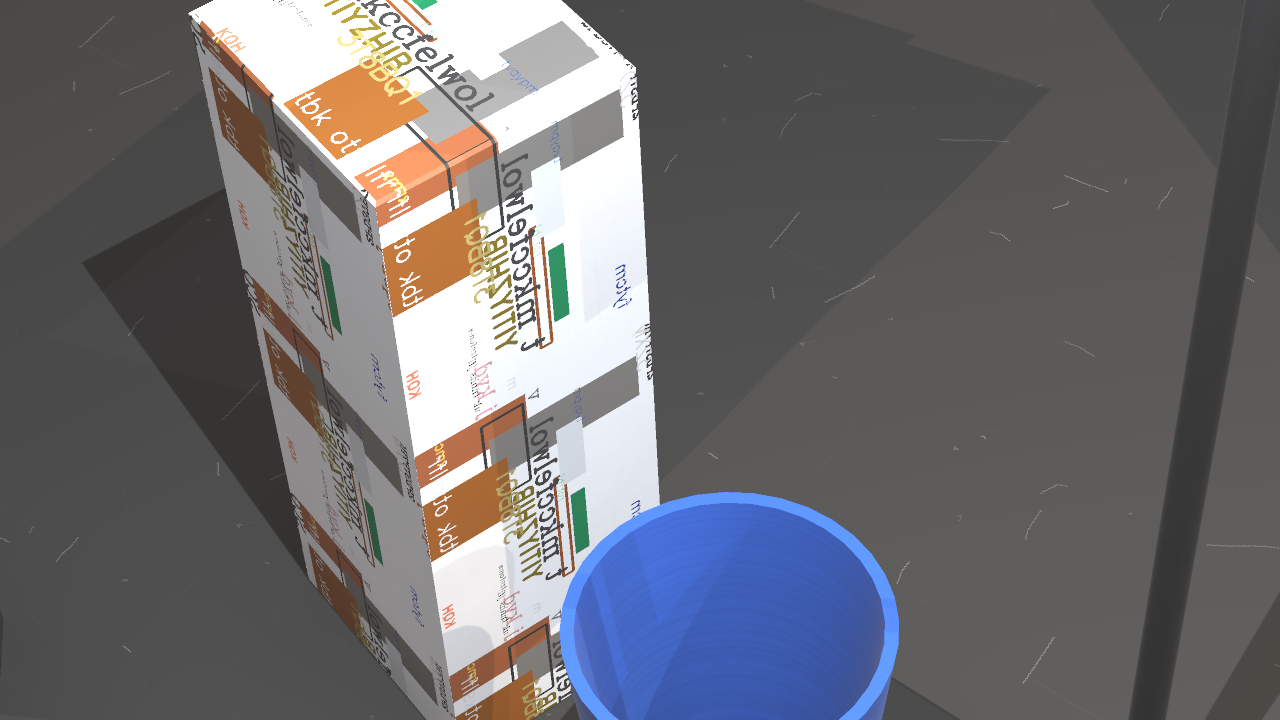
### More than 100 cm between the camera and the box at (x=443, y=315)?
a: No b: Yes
a

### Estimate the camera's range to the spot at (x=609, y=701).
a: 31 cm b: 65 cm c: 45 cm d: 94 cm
b

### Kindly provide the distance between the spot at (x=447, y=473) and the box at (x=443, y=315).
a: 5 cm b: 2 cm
a

